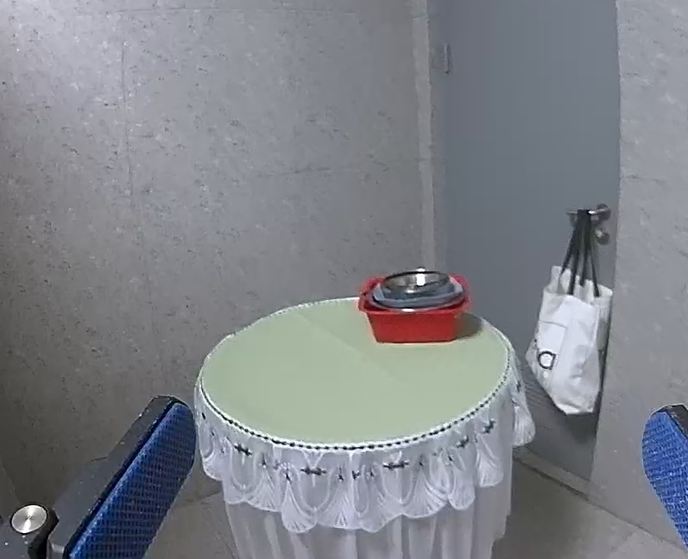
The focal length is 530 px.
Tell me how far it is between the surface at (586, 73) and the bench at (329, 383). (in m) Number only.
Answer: 1.24
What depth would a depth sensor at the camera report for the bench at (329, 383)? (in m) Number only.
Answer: 0.94
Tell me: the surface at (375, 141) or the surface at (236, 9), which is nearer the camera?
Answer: surface at (236, 9)
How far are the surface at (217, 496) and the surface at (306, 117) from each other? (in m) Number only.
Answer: 1.49
